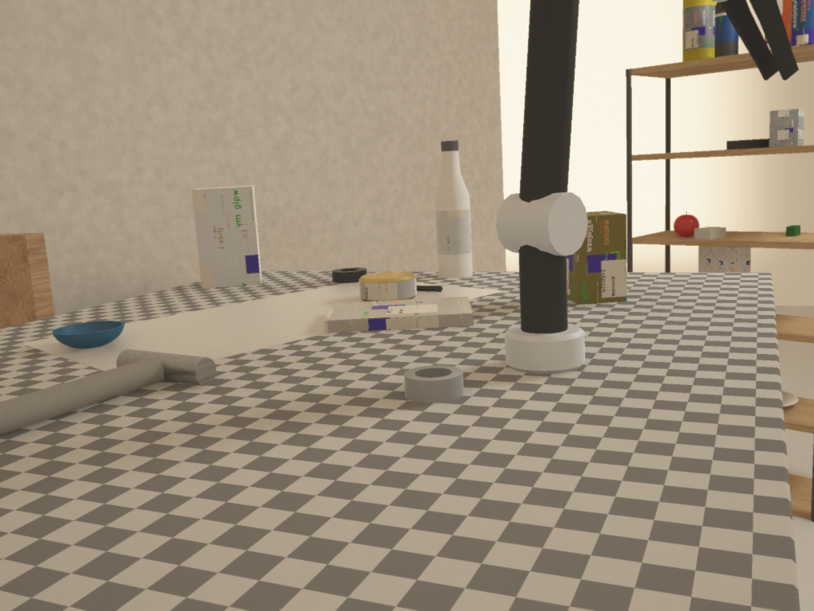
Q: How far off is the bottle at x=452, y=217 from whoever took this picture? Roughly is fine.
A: ~1347 millimetres
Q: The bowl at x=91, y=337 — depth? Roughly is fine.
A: ~928 millimetres
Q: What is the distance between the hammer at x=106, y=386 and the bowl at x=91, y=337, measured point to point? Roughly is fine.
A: ~247 millimetres
